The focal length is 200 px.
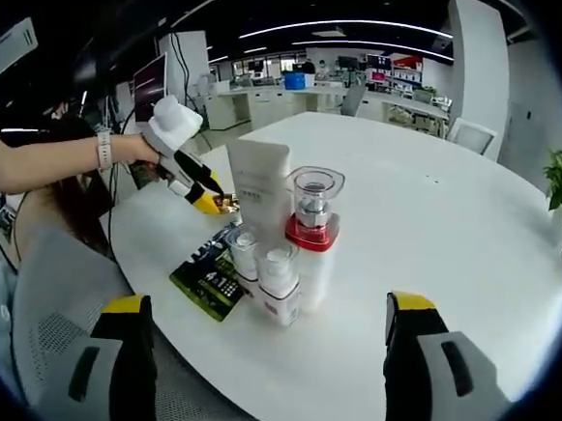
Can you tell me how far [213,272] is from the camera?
0.264 meters

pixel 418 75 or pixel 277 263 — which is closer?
pixel 277 263

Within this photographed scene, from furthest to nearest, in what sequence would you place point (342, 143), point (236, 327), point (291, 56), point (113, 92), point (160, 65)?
point (291, 56) → point (113, 92) → point (342, 143) → point (160, 65) → point (236, 327)

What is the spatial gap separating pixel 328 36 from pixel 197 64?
3.477 meters

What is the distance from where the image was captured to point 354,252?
0.279 metres

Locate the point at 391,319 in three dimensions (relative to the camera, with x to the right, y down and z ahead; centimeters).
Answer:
(5.5, 5.4, 8.0)

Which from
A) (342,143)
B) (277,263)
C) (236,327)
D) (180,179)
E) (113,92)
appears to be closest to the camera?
(277,263)

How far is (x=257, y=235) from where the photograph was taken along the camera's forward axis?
6.27 inches

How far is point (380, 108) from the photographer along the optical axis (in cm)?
179.6

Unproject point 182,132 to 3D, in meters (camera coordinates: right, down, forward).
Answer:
(-0.135, -0.108, 0.243)

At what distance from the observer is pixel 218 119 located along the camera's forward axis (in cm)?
320.5

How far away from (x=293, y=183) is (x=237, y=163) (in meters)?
0.051

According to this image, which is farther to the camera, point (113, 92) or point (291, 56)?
point (291, 56)

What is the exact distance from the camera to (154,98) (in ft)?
1.574

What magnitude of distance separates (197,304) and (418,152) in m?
0.765

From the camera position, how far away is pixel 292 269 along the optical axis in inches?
5.80

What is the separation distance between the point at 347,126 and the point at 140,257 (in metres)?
0.884

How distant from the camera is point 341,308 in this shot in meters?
0.213

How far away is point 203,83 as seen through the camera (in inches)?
116.11

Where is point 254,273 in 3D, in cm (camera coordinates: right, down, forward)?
(-2.1, 5.2, 16.2)

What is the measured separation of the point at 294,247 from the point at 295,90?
275.9 centimetres

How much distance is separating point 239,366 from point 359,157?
55.6cm

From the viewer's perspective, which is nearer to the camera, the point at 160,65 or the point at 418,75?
the point at 160,65
